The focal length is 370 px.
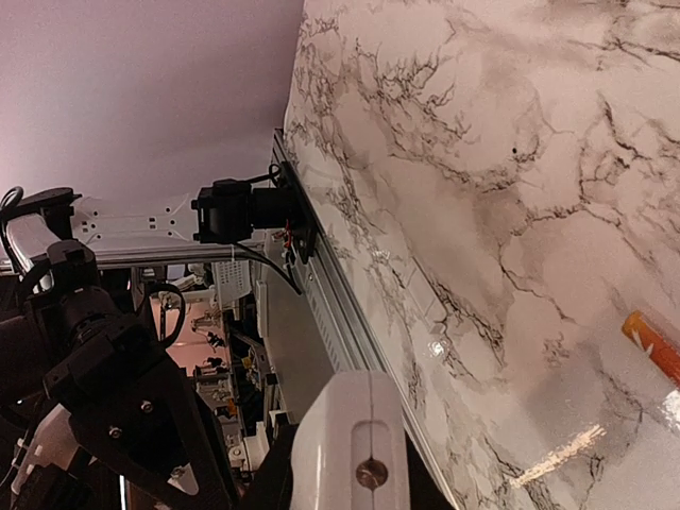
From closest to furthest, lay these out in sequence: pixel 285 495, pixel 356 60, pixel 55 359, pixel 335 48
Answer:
pixel 285 495, pixel 55 359, pixel 356 60, pixel 335 48

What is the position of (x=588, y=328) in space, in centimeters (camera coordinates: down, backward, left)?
(3.3, -12.9, -11.1)

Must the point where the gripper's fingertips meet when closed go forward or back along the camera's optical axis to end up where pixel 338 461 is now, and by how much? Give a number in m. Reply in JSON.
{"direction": "back", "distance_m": 0.041}

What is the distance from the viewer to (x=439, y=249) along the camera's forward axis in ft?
0.764

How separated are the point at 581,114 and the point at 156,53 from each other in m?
0.617

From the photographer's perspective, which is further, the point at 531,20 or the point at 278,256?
the point at 278,256

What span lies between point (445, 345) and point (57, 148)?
724 mm

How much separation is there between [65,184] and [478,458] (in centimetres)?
80.0

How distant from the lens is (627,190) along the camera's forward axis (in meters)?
0.109

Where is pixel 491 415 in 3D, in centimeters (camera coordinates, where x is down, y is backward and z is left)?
(9.6, -18.6, -9.4)

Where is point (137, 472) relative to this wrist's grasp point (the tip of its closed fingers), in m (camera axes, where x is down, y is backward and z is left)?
(0.046, -0.032, 0.088)

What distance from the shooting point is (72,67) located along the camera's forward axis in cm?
46.3

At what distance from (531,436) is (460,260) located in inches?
4.37

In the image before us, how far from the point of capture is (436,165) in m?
0.229

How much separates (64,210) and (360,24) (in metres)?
0.441

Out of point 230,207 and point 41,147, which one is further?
point 41,147

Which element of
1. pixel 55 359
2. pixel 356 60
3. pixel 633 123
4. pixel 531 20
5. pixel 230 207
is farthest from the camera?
pixel 230 207

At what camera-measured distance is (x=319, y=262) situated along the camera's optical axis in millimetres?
470

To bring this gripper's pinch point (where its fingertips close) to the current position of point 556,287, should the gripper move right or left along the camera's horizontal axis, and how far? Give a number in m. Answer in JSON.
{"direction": "right", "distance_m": 0.101}

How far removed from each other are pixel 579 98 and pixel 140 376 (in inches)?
9.48

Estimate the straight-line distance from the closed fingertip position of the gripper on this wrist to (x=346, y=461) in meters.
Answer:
0.045

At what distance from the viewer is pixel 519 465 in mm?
161

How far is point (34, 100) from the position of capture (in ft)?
1.533

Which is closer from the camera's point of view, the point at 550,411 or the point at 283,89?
the point at 550,411

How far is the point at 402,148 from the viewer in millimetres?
267

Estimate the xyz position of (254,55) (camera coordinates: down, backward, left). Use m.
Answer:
(-0.338, -0.561, 0.133)

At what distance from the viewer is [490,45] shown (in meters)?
0.167
